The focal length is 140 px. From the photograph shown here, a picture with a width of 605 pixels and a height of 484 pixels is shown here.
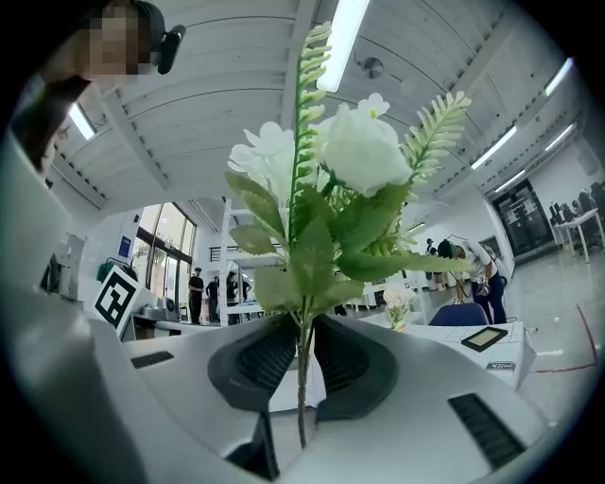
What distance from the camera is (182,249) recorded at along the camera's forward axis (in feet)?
16.056

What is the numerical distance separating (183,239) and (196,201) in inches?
69.63

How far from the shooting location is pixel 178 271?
441.4 cm

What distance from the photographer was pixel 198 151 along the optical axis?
4.813ft

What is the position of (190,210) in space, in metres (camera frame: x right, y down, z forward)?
(-4.816, -1.374, 4.993)

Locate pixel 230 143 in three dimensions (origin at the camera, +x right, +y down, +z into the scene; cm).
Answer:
(-96.2, -128.8, 149.6)

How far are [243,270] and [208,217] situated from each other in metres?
5.641

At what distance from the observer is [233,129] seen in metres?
1.343

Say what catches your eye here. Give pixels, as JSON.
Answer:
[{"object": "thin stem", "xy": [302, 378]}, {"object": "white blooms", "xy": [355, 150]}]

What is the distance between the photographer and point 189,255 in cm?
526.3

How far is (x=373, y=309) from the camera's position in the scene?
3837 mm

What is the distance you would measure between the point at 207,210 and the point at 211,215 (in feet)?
1.221

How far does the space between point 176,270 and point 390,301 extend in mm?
6565

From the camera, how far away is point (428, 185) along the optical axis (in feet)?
8.784

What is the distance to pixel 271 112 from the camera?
1262 millimetres

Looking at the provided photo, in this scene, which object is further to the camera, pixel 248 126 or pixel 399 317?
pixel 248 126
